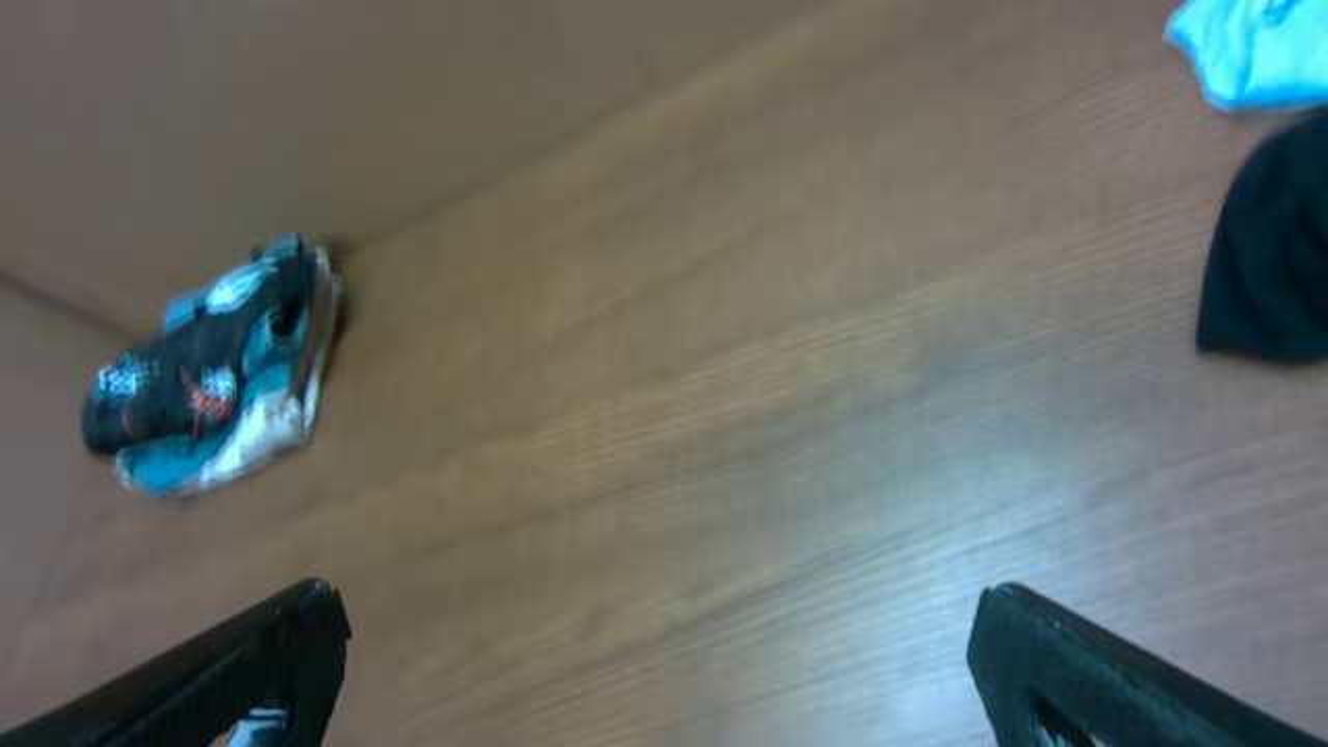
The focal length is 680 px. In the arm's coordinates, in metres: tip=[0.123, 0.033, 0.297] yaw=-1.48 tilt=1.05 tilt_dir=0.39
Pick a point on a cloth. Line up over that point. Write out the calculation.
Cloth: pixel (1266, 279)
Where the gripper would land: (939, 738)
Offset right in the picture ≈ 0.203 m
Offset up in the picture ≈ 0.205 m
Picture right, in the arm's axes = (cos(yaw), sin(yaw)) = (cos(-1.48), sin(-1.48)) = (0.091, -0.996)
Picture up, in the arm's axes = (-sin(yaw), cos(yaw)) = (0.996, 0.091)
Move = offset right · picture right + offset up · picture up = 0.203 · (0.091, -0.996) + 0.205 · (0.996, 0.091) = (0.223, -0.184) m
New position = tip + move = (0.123, 0.033) + (0.223, -0.184) = (0.346, -0.151) m
Distance to move = √(0.223² + (-0.184)²) = 0.289 m
Already lined up (within 0.02 m)? 0.289 ≥ 0.02, so no
